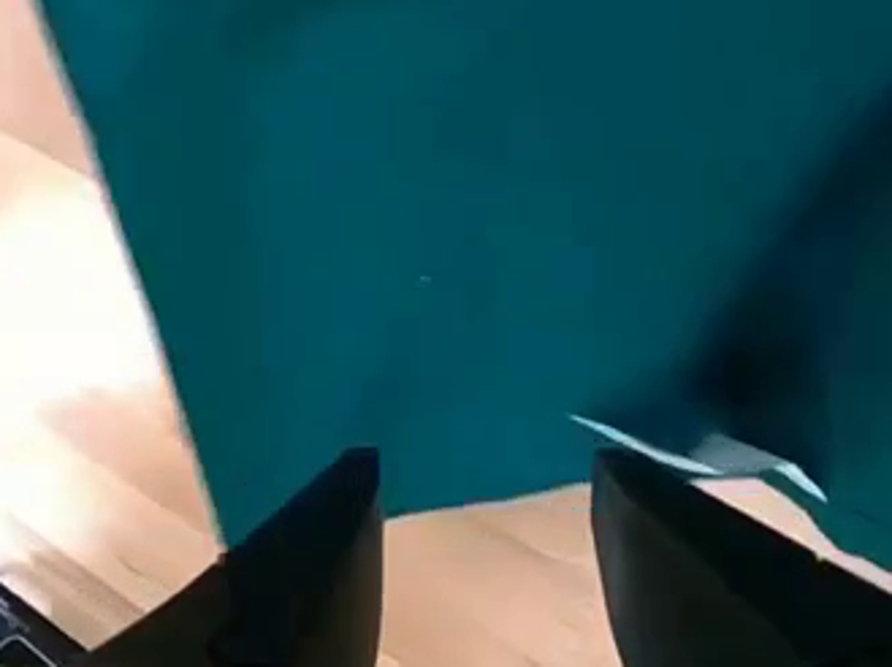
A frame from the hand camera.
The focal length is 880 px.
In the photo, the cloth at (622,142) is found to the right of the gripper.
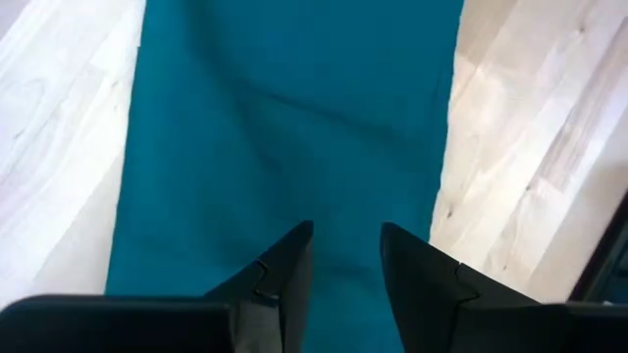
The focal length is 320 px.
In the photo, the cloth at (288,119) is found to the left of the gripper.
